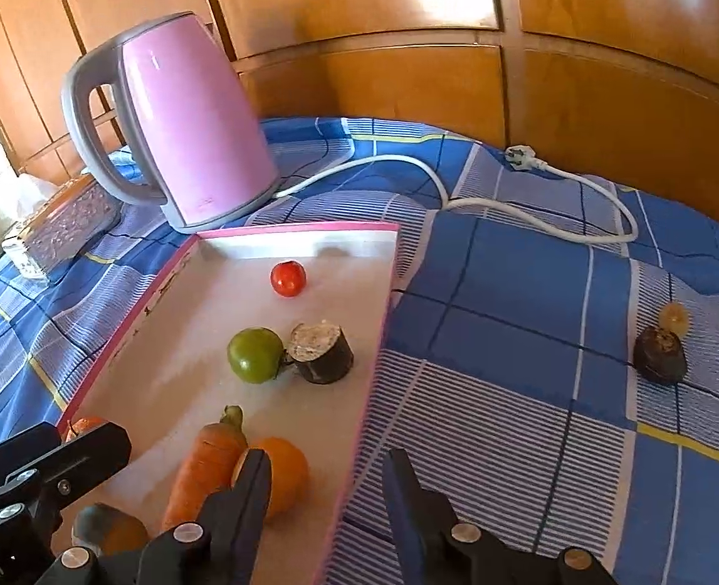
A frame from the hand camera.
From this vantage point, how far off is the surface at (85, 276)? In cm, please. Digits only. 40.9
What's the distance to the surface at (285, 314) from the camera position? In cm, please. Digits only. 26.6
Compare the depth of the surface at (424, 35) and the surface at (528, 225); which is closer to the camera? surface at (528, 225)
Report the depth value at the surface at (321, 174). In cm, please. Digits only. 41.6
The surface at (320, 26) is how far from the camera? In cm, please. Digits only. 40.9
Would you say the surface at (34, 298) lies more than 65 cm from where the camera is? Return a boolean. False
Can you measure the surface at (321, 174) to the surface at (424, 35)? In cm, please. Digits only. 21.4
